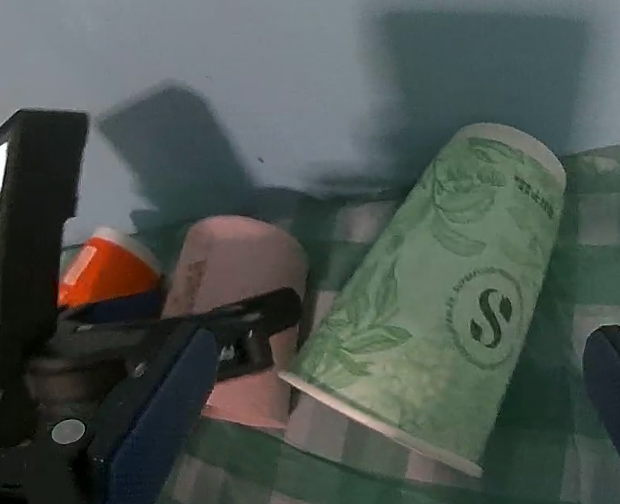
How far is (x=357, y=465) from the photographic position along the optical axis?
8.64 inches

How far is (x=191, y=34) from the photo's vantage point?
199mm

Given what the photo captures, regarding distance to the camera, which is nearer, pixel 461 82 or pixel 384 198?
pixel 461 82

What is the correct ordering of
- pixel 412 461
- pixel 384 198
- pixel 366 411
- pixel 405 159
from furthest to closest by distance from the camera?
pixel 384 198
pixel 405 159
pixel 412 461
pixel 366 411

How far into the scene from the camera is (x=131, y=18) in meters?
0.195

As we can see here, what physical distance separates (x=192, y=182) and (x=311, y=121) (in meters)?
0.110

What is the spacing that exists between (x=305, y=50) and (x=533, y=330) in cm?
15.7

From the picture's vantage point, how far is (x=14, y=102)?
0.883ft

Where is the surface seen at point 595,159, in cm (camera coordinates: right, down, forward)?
(14.0, -4.4, 21.2)

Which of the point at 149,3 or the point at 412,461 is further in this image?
the point at 412,461

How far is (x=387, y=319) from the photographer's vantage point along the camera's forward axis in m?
0.157

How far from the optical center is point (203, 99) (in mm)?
239

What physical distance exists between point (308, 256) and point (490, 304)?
14.7 cm

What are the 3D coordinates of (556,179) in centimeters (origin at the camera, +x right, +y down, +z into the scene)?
(10.1, -2.9, 18.5)

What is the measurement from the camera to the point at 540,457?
0.578 feet

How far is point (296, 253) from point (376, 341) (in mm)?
115

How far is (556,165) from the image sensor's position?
0.186 meters

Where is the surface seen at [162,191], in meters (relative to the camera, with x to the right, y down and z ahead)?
(-0.104, -0.040, 0.333)

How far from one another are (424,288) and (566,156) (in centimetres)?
12.5

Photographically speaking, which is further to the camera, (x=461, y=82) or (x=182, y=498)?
(x=182, y=498)

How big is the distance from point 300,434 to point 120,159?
0.663 ft

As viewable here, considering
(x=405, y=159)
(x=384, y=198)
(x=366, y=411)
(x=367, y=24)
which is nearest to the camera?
(x=366, y=411)

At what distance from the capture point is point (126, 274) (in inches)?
12.42
